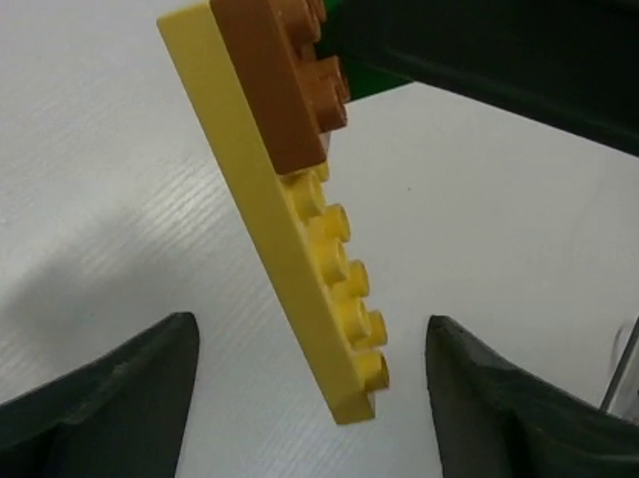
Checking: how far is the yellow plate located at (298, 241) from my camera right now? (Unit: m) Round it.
I'd say 0.12 meters.

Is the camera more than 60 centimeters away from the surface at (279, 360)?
No.

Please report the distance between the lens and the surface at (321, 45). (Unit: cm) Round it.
About 13 centimeters from the camera.

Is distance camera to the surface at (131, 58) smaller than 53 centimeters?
Yes.

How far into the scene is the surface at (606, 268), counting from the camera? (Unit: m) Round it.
The camera is 0.51 meters from the surface at (606, 268).

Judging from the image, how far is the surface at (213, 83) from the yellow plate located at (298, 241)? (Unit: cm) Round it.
My estimate is 3 centimeters.

